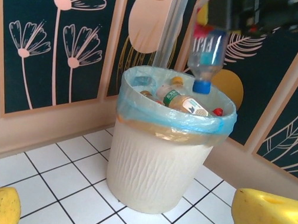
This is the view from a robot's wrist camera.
<question>Should the end effector go left or right so it's aligned with the bin at (162, 154)?</question>
<answer>right</answer>
<question>Depth to the bin at (162, 154), please. Measure in inches.</question>
<answer>18.2</answer>
